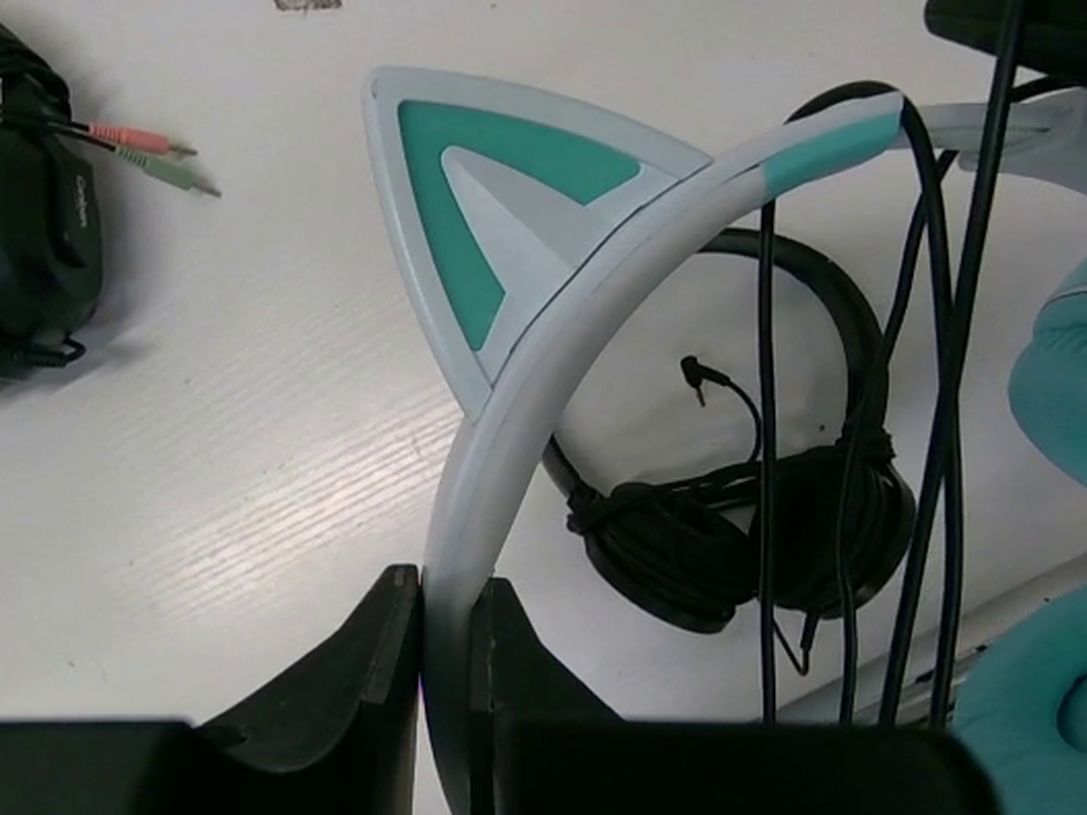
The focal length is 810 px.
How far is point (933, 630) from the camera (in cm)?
36.7
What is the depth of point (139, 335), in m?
0.376
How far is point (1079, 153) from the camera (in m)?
0.127
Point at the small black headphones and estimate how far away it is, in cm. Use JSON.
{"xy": [659, 541], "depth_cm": 30.7}
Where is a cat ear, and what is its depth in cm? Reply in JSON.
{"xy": [508, 182], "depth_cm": 11.7}
